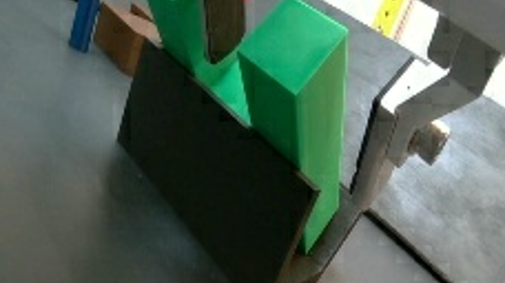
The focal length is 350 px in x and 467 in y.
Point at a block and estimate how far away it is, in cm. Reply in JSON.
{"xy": [295, 63], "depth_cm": 12.2}
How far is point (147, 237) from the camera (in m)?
0.149
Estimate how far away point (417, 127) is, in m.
0.097
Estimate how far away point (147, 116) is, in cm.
18.6
